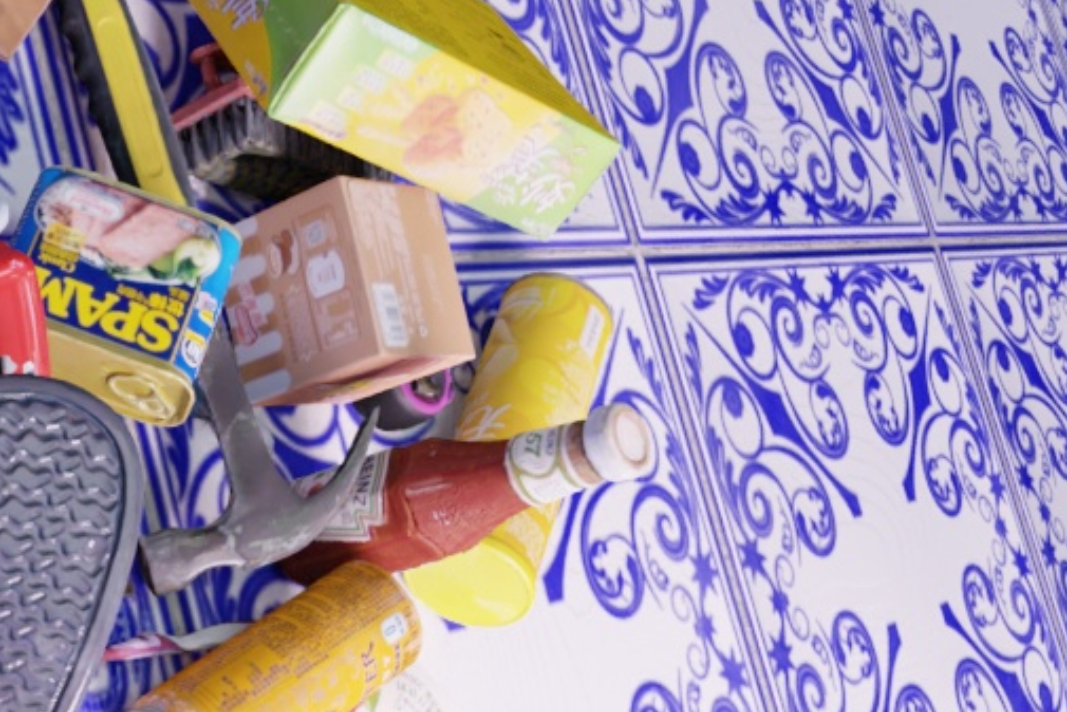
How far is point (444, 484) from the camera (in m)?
0.879
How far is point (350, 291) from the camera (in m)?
0.943
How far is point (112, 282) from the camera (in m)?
0.828
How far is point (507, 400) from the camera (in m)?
1.038
